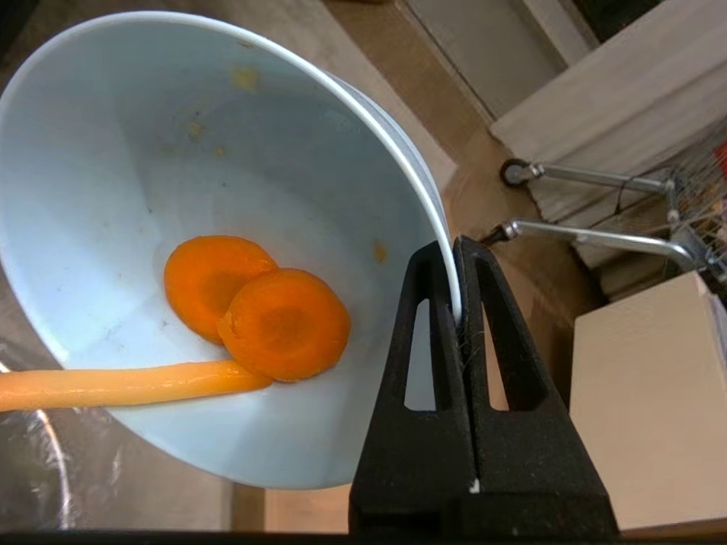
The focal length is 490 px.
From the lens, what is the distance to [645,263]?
147.7cm

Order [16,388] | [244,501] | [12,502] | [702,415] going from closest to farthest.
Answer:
[16,388]
[12,502]
[244,501]
[702,415]

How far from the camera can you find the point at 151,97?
0.137m

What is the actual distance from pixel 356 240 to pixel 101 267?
0.080m

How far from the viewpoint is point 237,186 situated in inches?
6.62

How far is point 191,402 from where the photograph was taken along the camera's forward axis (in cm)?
16.9

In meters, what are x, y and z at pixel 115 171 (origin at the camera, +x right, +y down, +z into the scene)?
(-0.074, -0.030, 0.154)

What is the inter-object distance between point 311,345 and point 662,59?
153.6 cm

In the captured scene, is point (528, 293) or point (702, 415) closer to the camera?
point (702, 415)

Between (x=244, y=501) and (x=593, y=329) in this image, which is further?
(x=593, y=329)

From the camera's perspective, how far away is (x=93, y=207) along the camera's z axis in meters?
0.154

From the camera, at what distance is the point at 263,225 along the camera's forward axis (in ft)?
0.572

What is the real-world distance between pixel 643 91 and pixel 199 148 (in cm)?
153.6

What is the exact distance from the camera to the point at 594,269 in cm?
160.9

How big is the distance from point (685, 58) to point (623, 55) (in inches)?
6.32

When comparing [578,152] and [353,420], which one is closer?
[353,420]

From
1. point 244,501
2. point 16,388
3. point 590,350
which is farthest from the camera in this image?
point 590,350

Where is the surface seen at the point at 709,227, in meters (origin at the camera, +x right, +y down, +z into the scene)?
(0.802, -0.104, 1.055)

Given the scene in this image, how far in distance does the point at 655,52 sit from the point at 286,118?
153.1cm

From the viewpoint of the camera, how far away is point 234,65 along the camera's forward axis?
0.127m

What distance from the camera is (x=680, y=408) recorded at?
2.640 feet

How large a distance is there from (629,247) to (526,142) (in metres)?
0.628

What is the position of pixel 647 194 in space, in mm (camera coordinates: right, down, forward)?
(875, -241, 1424)
